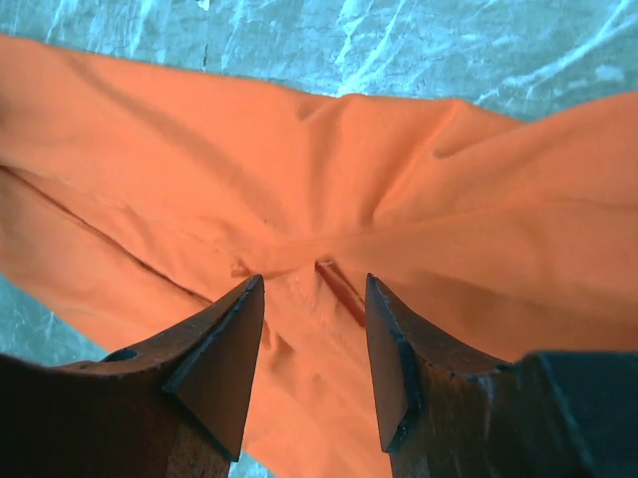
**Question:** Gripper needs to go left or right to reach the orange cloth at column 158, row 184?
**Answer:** left

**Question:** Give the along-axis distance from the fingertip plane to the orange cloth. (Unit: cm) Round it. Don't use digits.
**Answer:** eleven centimetres

